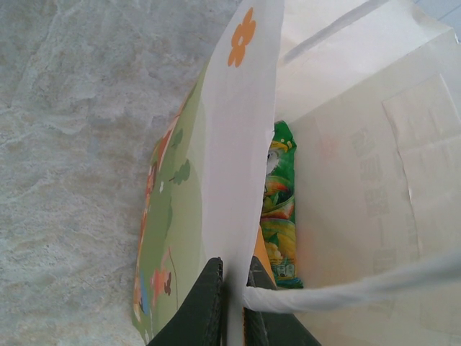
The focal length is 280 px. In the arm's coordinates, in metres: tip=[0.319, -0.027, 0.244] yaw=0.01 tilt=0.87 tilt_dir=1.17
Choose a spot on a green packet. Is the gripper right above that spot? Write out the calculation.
Green packet: pixel (277, 216)
Spot straight below the gripper: (233, 271)
Offset right in the image ≈ 0.114 m
Offset up in the image ≈ 0.045 m
Image right, in the arm's axes = (cos(yaw), sin(yaw)) = (cos(0.01), sin(0.01)) = (1.000, 0.010)
Image up, in the arm's axes = (-sin(yaw), cos(yaw)) = (-0.010, 1.000)
Move = offset right × image right + offset up × image up = 0.114 × (1.000, 0.010) + 0.045 × (-0.010, 1.000) = (0.114, 0.046) m
Goal = tip + move = (0.319, -0.027) + (0.114, 0.046) = (0.433, 0.019) m
Distance to move = √(0.114² + 0.046²) = 0.123 m
Lined up (within 0.02 m)? 0.123 ≥ 0.02, so no
